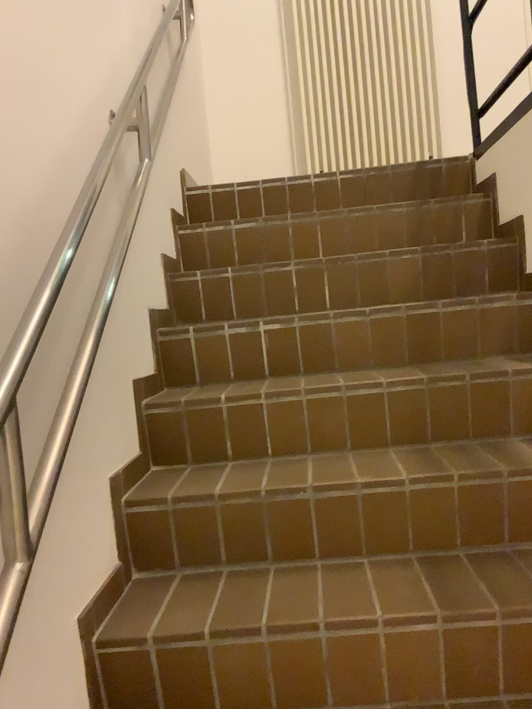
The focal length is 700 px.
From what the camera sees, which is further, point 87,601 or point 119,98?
point 119,98

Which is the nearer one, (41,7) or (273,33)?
(41,7)

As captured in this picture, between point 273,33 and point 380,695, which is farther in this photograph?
point 273,33

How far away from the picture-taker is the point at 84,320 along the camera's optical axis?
1.38 meters

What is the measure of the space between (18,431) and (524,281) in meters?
1.66

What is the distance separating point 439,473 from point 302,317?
781mm

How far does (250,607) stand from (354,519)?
33 centimetres

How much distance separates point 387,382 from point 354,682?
0.77 meters

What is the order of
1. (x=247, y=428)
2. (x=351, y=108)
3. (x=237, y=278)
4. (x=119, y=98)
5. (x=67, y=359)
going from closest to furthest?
(x=67, y=359)
(x=247, y=428)
(x=119, y=98)
(x=237, y=278)
(x=351, y=108)

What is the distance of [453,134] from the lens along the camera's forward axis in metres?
3.88

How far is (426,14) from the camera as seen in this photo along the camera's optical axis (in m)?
3.76

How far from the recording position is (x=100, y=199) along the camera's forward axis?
164 cm

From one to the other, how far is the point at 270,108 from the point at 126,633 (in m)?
3.38

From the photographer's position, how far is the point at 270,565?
152 cm

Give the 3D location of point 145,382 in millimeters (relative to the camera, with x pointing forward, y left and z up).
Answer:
(1895, 326, -76)

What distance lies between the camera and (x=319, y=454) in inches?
69.2

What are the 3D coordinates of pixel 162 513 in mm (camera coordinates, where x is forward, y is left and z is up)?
(1560, 232, -356)

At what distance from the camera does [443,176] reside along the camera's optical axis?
2812 mm

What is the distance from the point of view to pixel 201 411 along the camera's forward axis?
1835 mm

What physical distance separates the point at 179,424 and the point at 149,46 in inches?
55.4

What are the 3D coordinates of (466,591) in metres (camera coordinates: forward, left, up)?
(1.30, -0.38, -0.45)

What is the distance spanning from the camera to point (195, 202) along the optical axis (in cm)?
291

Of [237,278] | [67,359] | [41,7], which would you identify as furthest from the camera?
[237,278]
